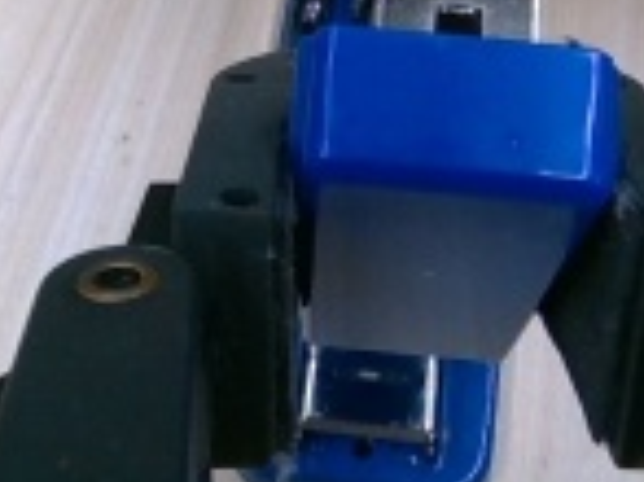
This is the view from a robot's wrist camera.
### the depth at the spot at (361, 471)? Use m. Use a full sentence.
The spot at (361, 471) lies at roughly 0.180 meters from the camera.

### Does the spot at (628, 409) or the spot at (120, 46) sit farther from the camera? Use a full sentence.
From the camera's viewpoint, the farther of the spot at (628, 409) and the spot at (120, 46) is the spot at (120, 46).

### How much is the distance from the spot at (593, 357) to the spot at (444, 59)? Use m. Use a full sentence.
The spot at (593, 357) and the spot at (444, 59) are 0.030 meters apart.

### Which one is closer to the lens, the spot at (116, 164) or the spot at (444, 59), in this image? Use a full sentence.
In this photo, of the spot at (116, 164) and the spot at (444, 59), the one closer to the camera is the spot at (444, 59).

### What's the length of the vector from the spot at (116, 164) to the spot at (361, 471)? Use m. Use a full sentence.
The distance of the spot at (116, 164) from the spot at (361, 471) is about 0.088 meters.

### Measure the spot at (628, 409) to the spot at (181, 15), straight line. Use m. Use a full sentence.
The distance separating the spot at (628, 409) and the spot at (181, 15) is roughly 0.177 meters.

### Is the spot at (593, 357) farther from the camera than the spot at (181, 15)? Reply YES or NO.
NO

